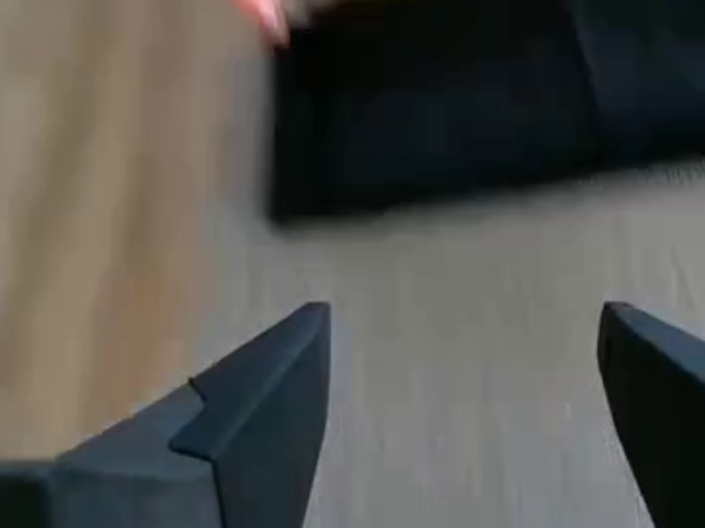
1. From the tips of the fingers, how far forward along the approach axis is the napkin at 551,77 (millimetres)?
185
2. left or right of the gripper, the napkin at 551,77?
right
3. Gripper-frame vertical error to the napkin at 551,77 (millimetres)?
19 up
